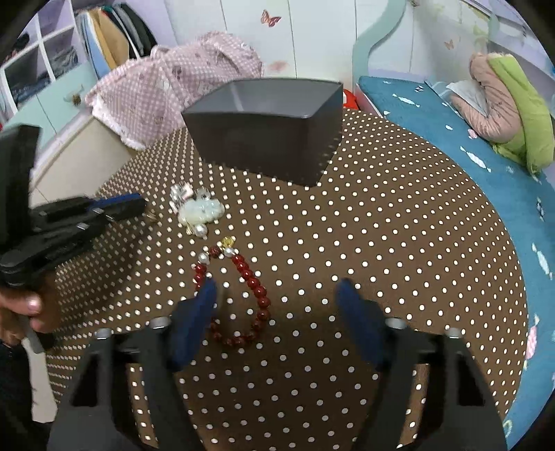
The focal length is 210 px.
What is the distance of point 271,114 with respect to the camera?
0.465 feet

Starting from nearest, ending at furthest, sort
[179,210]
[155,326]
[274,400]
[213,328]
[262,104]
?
[155,326] < [274,400] < [213,328] < [262,104] < [179,210]

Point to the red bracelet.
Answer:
(256, 295)

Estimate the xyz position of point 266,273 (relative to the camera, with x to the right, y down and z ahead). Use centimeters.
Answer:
(-0.8, 3.3, 14.6)

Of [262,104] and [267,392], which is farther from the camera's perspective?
[262,104]

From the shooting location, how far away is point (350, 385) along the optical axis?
94 millimetres

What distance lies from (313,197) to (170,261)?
0.441 ft

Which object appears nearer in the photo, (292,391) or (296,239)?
(292,391)

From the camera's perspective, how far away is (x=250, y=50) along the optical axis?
0.837m

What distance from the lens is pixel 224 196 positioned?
0.198m

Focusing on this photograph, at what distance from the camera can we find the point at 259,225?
17.1 cm

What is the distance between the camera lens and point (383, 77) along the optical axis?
3.432 ft

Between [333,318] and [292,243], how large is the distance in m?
0.062

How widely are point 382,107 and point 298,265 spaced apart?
1.032 metres

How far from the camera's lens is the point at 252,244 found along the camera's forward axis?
162 millimetres

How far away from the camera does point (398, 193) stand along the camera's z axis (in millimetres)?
169

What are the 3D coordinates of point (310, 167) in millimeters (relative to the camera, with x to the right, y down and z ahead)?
(27, -48, 169)

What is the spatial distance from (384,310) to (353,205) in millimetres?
88
